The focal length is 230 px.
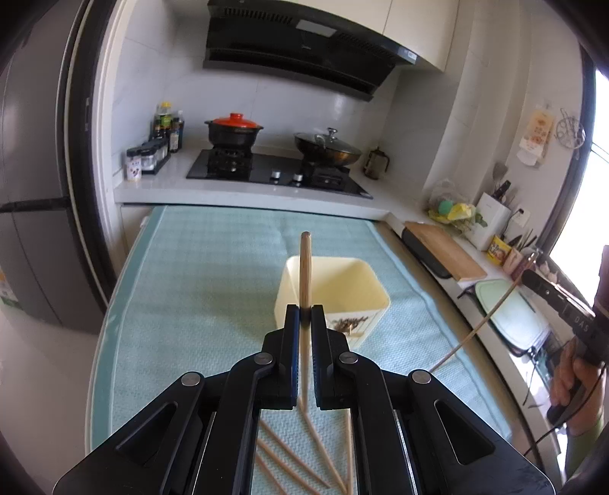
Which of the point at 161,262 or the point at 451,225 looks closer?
the point at 161,262

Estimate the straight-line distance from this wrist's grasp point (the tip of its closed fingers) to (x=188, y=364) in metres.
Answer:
0.299

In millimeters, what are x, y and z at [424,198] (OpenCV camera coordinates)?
(595, -261, 1020)

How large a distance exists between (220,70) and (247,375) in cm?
128.5

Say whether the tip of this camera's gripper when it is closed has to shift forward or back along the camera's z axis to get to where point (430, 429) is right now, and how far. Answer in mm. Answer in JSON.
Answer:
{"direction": "back", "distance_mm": 91}

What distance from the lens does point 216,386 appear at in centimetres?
6.3

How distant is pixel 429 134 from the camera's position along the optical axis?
0.913 metres

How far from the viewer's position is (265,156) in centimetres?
113.0

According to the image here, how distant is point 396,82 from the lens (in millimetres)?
1073

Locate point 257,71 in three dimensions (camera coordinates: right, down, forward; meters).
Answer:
(-0.211, -0.850, 0.853)

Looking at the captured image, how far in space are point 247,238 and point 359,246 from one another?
1.152ft

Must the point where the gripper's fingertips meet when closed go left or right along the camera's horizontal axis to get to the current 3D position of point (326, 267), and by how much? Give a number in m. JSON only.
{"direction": "right", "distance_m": 0.045}

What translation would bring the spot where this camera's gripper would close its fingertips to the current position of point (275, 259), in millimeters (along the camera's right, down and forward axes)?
(-68, -15, 458)

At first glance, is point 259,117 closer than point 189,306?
No

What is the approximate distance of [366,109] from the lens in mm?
1162

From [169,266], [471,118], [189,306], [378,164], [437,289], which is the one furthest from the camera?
[378,164]

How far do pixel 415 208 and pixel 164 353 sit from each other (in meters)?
1.138

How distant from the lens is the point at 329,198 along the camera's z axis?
2.768 ft

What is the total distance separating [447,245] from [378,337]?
1.659ft

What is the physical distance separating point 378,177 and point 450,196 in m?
0.478

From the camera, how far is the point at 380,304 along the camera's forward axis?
0.385 m

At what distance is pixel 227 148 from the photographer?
0.855 metres

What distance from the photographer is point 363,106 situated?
1.148m

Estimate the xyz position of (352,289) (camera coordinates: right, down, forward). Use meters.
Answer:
(0.098, 0.075, 0.456)

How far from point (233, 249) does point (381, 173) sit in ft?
3.458

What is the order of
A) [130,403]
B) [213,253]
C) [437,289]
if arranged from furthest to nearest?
[437,289]
[213,253]
[130,403]

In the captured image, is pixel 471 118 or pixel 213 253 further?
pixel 471 118
